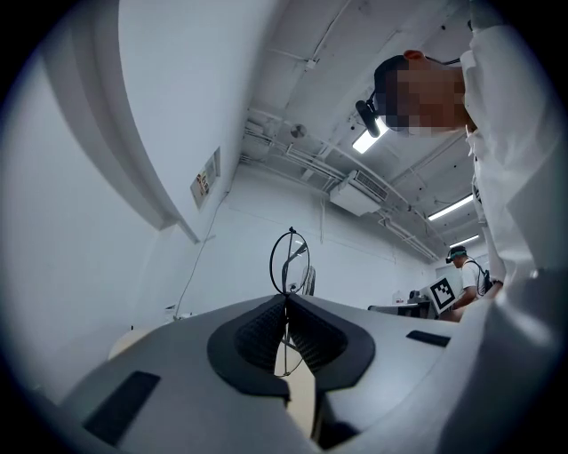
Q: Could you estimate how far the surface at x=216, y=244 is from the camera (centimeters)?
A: About 169.4 centimeters from the camera.
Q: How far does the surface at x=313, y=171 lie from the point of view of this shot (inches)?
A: 93.0 inches, roughly.
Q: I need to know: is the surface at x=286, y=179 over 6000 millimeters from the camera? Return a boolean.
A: false
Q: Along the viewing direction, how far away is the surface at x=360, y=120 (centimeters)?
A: About 136.8 centimeters from the camera.
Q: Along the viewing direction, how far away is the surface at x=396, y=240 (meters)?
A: Roughly 3.361 meters from the viewpoint.
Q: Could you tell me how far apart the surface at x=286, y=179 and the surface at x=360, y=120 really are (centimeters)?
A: About 160.7 centimeters.
